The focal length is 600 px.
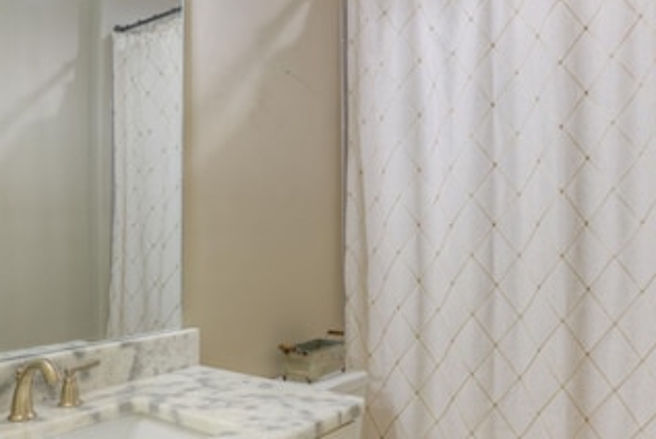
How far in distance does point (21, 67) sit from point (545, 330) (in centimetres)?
153

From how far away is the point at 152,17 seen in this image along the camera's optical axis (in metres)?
1.53

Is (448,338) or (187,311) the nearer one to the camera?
(187,311)

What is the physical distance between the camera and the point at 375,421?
2095 mm

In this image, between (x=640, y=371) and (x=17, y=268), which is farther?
(x=640, y=371)

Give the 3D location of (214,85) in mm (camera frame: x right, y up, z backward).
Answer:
(-326, 379, -1699)

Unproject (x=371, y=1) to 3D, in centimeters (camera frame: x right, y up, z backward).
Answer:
(15, 78, -214)

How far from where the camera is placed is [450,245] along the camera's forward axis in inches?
76.8

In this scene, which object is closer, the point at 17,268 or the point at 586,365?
the point at 17,268

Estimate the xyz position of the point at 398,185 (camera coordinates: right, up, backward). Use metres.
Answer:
(0.24, 0.12, -2.07)

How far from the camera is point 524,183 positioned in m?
1.82

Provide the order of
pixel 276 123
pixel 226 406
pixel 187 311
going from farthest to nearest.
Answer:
pixel 276 123 → pixel 187 311 → pixel 226 406

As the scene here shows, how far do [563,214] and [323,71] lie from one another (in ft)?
3.11

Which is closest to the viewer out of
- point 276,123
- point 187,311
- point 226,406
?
point 226,406

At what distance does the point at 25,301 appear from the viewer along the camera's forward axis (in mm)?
1271

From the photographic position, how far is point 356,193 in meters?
2.17

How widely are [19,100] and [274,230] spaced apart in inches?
33.6

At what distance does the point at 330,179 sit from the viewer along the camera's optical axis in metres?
2.18

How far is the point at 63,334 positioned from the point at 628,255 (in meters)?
1.46

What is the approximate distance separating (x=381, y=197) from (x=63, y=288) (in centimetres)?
112

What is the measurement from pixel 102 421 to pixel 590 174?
4.64ft

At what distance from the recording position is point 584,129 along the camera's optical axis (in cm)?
174

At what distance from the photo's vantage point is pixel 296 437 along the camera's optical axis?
3.51ft
